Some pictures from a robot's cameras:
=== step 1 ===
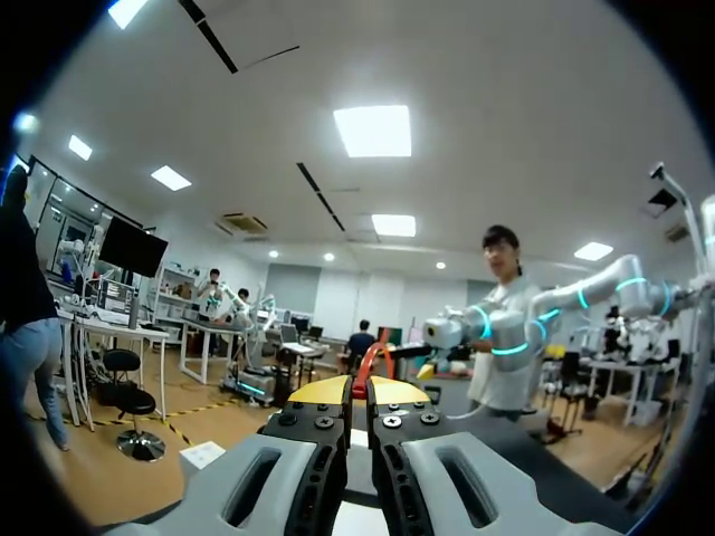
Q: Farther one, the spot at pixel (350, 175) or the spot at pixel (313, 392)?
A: the spot at pixel (350, 175)
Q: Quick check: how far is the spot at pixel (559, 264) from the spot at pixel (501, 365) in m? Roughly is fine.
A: 4.7 metres
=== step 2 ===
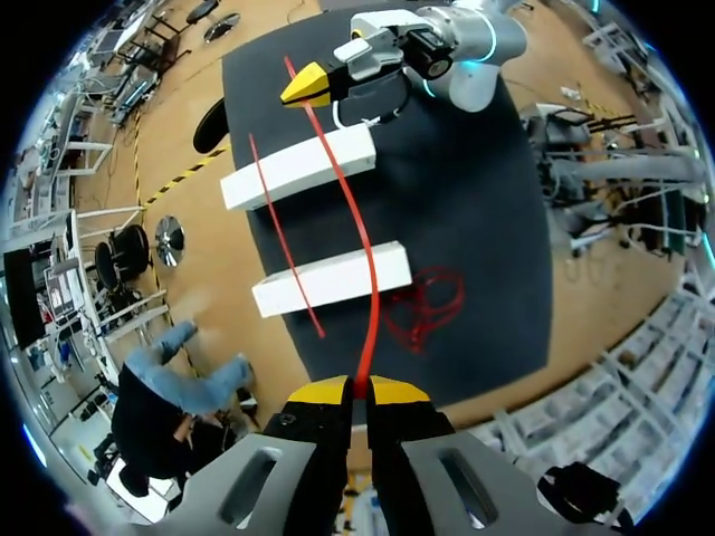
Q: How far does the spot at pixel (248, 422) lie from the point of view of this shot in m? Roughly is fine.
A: 1.5 metres
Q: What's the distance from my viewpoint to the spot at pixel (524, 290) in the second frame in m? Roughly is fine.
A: 0.5 metres
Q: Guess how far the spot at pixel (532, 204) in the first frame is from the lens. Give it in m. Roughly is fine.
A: 2.3 metres
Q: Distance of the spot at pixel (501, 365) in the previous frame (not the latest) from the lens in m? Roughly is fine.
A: 0.5 metres
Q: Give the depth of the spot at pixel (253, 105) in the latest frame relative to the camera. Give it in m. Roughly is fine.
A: 0.4 metres
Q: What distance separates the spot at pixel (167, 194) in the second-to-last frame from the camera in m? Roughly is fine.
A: 2.8 metres
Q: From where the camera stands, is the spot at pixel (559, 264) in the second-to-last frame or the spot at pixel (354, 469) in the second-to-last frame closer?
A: the spot at pixel (354, 469) in the second-to-last frame
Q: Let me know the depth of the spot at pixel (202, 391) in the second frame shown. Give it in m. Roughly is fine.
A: 1.0 metres
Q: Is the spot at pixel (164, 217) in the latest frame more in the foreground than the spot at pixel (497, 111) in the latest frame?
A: no
